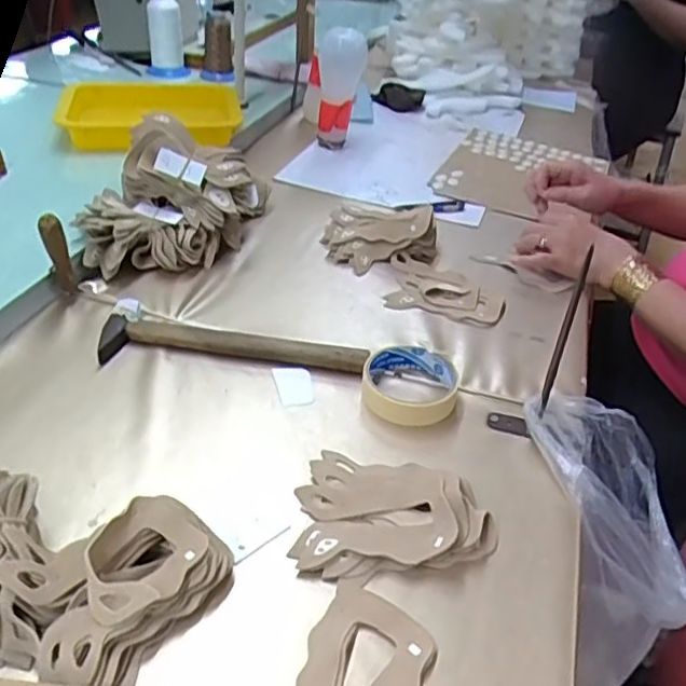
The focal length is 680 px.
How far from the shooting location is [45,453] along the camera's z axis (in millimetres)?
534

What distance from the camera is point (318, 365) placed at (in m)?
0.636

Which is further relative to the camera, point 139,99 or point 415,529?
point 139,99

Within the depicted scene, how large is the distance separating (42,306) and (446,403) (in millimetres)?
408

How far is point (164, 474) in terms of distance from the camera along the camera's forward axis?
520mm

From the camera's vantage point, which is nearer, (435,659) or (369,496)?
(435,659)

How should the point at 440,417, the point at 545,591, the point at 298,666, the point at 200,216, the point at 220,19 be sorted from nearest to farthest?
1. the point at 298,666
2. the point at 545,591
3. the point at 440,417
4. the point at 200,216
5. the point at 220,19

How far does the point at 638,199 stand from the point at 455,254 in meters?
0.252

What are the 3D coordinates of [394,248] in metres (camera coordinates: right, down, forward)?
(0.060, -0.111, 0.807)

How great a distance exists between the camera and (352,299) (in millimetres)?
747

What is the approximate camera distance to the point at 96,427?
0.557 metres

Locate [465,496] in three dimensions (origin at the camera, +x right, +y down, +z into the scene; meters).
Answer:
(0.090, 0.113, 0.503)

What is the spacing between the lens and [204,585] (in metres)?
0.432

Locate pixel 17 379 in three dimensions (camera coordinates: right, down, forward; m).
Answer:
(-0.288, 0.032, 0.606)

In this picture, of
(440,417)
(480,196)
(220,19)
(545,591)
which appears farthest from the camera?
(220,19)

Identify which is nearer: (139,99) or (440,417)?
(440,417)

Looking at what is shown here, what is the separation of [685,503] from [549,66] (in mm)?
1118

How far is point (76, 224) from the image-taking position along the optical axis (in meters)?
0.723

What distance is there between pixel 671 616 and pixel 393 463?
27.2 cm

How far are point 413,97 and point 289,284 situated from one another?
25.19 inches

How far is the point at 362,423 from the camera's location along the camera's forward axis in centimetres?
58.9

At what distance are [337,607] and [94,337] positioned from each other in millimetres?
356

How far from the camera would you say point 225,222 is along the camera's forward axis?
77.3cm
